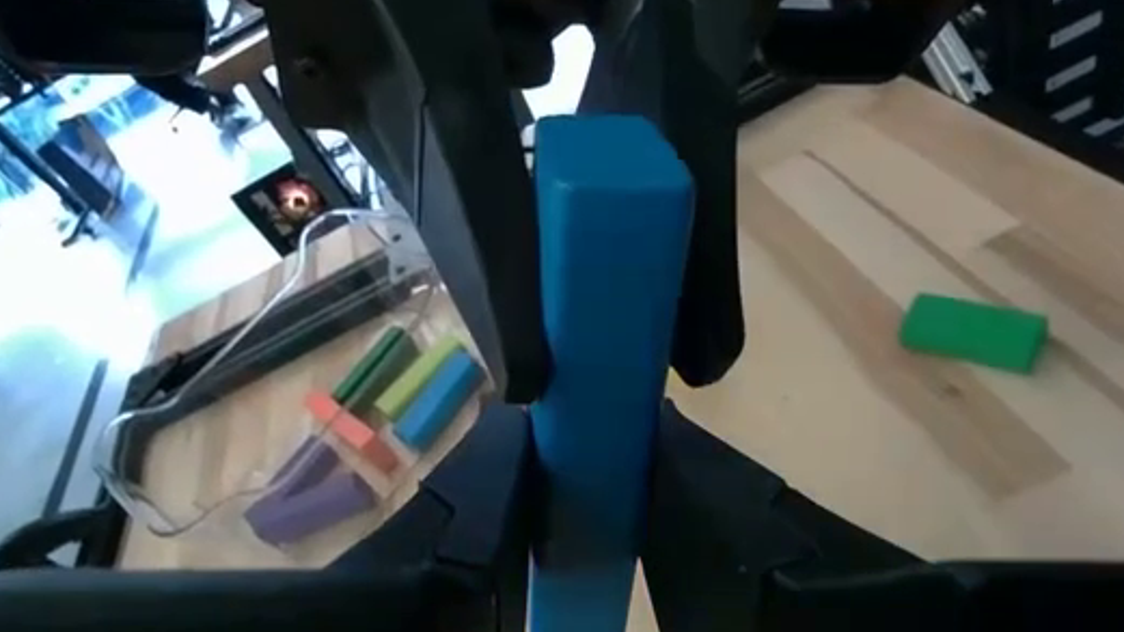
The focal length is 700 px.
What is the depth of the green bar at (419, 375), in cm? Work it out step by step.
Actual span ≈ 7.5 cm
Edges: (382, 413), (456, 339)
Span in pixels = sqrt((456 - 382)^2 + (413 - 339)^2) = 105 px
Distance from the camera = focal length * actual span / span in pixels = 700 * 7.5 / 105 = 50.0 cm
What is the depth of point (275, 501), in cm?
47.4
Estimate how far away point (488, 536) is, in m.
0.064
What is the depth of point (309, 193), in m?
2.109
